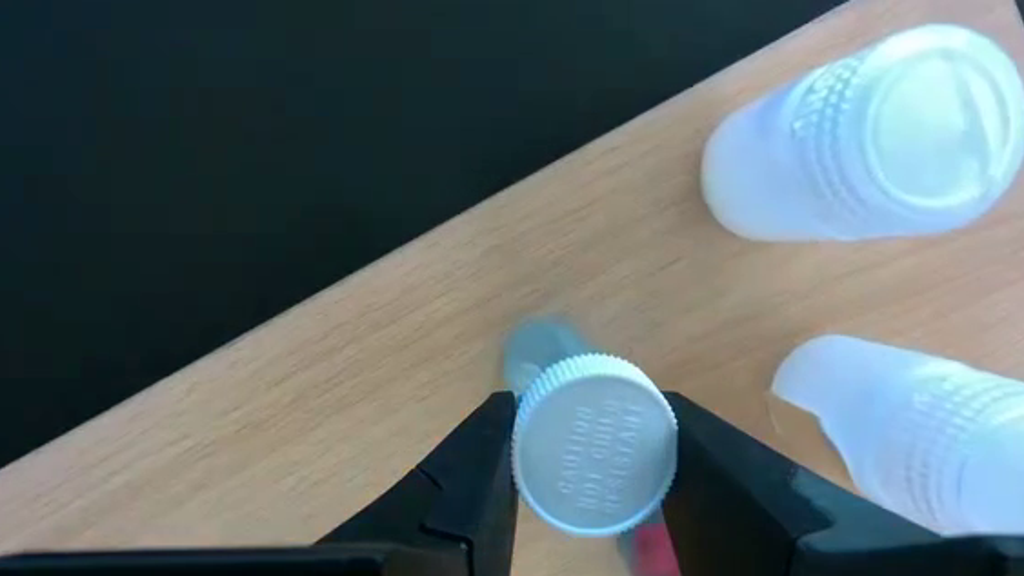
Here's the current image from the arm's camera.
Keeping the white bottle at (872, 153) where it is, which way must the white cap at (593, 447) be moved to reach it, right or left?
right
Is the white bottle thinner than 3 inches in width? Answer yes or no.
yes
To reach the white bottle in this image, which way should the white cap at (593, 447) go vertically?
up
